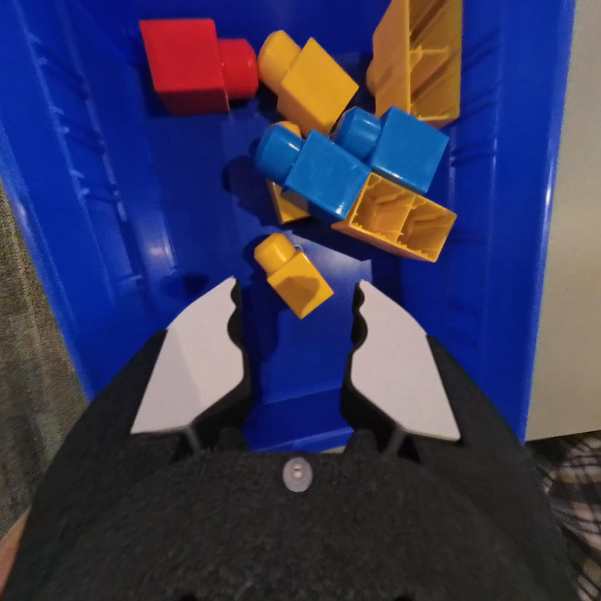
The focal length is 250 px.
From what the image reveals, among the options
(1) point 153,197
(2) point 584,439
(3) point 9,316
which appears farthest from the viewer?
(3) point 9,316

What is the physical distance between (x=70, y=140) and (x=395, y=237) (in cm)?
16.3

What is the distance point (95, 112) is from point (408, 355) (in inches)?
6.99

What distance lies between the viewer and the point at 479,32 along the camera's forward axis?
0.422 ft

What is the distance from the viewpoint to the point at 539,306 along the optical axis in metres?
0.13

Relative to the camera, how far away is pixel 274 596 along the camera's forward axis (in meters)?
0.04

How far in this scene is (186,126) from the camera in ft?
0.56

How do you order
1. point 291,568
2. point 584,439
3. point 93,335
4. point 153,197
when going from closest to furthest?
point 291,568
point 93,335
point 153,197
point 584,439

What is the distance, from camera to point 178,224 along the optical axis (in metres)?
0.18

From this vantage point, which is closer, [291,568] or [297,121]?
[291,568]

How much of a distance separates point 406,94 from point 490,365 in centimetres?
16.6

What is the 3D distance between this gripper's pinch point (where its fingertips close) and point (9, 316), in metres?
1.20

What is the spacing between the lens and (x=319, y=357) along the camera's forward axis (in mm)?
228

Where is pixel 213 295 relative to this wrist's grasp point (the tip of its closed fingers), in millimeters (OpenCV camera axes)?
(-37, 8, -35)

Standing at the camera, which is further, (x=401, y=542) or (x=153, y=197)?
(x=153, y=197)

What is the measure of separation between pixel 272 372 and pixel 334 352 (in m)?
0.06

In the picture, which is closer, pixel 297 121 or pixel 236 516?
pixel 236 516

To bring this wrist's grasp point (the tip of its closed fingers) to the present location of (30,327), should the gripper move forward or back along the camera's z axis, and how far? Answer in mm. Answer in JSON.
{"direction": "forward", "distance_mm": 715}

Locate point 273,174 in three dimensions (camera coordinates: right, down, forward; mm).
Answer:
(-15, -68, 136)

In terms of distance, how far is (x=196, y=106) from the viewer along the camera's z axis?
0.523ft

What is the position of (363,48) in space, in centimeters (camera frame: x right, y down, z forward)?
(4.3, -17.3, 17.4)

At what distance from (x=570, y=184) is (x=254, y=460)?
1.141 ft

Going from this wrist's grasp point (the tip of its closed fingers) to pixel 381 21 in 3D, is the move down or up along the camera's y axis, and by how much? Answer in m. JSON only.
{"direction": "up", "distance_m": 0.152}

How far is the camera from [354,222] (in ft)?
0.66

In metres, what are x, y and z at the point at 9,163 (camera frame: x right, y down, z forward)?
(-0.094, -0.044, 0.082)

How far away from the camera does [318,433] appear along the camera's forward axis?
0.643 ft

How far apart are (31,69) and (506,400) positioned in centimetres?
27.3
